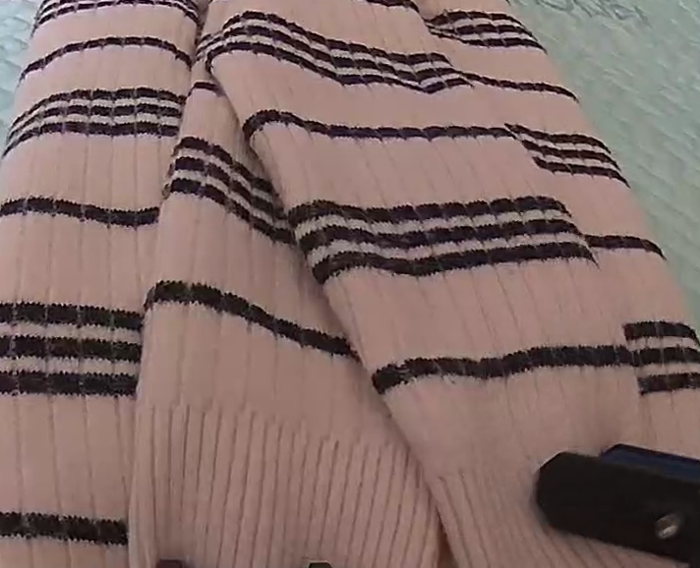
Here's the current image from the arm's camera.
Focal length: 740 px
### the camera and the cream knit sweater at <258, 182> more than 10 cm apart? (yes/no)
Yes

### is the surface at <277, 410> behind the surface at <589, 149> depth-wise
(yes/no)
No

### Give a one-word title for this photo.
Knitwear

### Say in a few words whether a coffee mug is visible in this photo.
No, there isn't one.

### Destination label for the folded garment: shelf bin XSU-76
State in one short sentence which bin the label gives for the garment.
The garment should go in shelf bin XSU-76.

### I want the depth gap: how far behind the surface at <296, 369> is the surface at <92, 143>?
3.6 cm

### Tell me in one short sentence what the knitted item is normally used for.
It is normally worn to keep a person warm.

